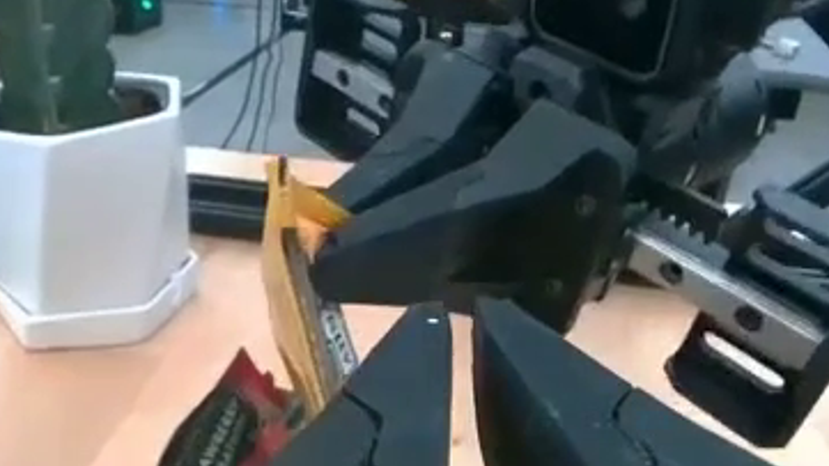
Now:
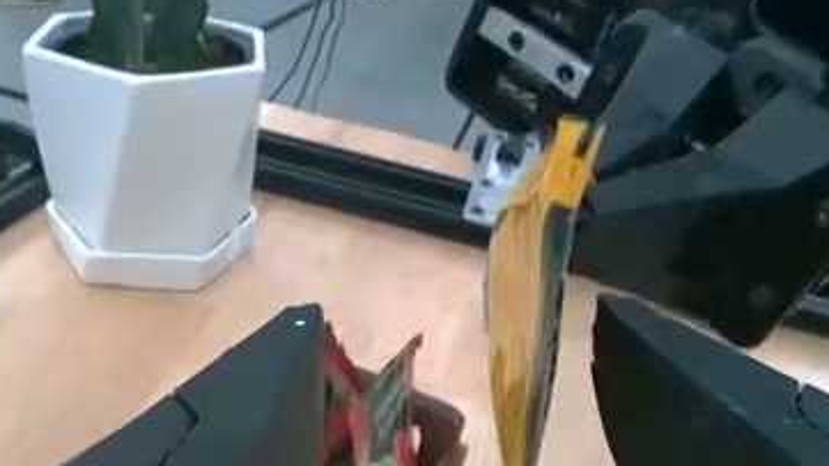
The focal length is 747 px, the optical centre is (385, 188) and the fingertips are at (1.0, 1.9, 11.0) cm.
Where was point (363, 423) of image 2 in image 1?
[279, 437]
